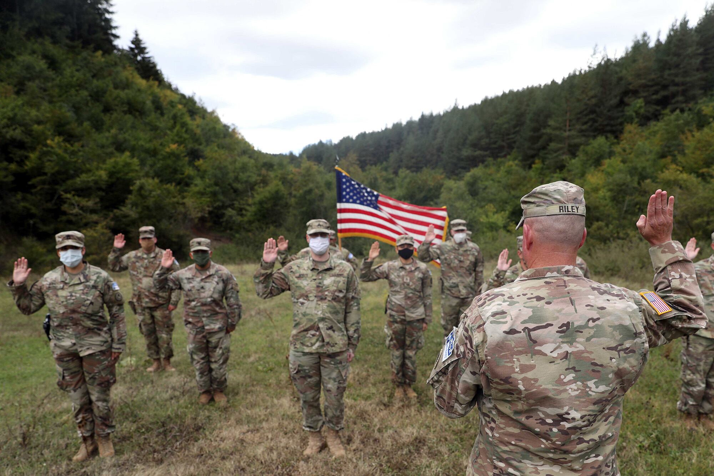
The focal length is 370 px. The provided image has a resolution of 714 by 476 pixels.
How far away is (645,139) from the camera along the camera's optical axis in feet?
106

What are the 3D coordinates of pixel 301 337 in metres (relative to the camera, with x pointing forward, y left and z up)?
(4.16, 0.62, -1.12)

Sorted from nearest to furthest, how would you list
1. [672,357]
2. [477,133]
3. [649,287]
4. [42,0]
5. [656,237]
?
[656,237]
[672,357]
[649,287]
[42,0]
[477,133]

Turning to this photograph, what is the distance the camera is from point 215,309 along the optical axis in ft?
18.0

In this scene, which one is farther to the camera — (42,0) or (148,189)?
(42,0)

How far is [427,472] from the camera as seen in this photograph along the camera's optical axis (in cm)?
400

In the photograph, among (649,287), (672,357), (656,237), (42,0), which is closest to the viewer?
(656,237)

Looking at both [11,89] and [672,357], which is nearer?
[672,357]

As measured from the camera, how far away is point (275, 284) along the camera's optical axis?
170 inches

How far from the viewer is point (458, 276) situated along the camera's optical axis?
23.7 feet

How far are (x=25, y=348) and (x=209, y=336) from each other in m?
6.51

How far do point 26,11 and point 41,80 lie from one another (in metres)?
17.9

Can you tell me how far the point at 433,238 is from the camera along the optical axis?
24.1 feet

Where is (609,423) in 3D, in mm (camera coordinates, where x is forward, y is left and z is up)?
(1808, -1231, -901)

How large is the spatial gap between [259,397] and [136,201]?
2308cm

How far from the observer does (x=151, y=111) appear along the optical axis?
3822 centimetres

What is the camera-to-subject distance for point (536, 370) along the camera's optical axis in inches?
66.2

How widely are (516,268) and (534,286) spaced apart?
420cm

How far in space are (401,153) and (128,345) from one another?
6166cm

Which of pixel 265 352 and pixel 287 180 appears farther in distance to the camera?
pixel 287 180

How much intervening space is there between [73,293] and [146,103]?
135 feet

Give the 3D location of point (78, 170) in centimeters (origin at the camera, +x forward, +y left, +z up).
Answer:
(2298, 1721, 415)

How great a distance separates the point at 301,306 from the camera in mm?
4219
